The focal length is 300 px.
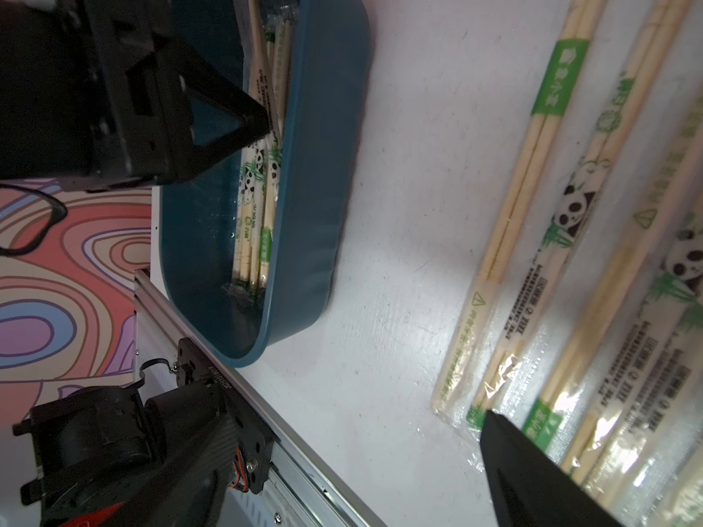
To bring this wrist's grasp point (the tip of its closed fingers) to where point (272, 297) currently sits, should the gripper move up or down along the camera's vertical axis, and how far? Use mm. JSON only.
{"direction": "up", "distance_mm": 33}

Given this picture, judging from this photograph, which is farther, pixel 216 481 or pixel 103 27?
pixel 103 27

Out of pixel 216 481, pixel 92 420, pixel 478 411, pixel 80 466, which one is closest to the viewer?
pixel 216 481

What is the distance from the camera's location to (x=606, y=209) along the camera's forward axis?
0.115m

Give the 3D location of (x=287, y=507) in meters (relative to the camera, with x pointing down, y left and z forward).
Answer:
(0.213, 0.060, 0.280)

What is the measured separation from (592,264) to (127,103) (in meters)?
0.193

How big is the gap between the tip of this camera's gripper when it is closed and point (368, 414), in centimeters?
12.4

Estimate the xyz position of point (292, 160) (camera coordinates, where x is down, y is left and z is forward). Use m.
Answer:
(-0.049, 0.030, 0.151)

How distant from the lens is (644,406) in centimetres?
11.1

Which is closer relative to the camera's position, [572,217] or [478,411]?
[572,217]

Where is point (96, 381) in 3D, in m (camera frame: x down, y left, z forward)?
(0.192, 0.443, 0.535)

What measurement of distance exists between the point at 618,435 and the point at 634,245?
0.073m

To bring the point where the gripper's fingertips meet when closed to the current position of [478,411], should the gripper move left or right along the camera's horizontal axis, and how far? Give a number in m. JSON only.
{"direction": "right", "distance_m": 0.063}

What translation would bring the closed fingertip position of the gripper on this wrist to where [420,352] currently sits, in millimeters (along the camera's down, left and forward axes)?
(0, -37, 83)

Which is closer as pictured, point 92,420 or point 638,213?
point 638,213

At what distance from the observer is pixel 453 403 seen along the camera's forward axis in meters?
0.165

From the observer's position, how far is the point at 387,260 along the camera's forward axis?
0.190m

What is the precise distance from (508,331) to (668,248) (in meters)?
0.067

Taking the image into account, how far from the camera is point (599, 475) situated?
0.402 feet

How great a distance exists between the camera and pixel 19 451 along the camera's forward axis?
0.232m

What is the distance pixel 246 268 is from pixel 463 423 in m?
0.209

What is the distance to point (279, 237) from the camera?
15.6 centimetres

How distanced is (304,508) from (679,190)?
0.322 meters

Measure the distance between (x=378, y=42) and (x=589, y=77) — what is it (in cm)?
12.0

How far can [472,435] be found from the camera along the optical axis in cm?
15.9

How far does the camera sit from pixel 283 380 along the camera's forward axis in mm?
272

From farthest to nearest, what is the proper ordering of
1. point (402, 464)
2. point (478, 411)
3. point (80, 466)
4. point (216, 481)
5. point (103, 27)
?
point (80, 466), point (402, 464), point (478, 411), point (103, 27), point (216, 481)
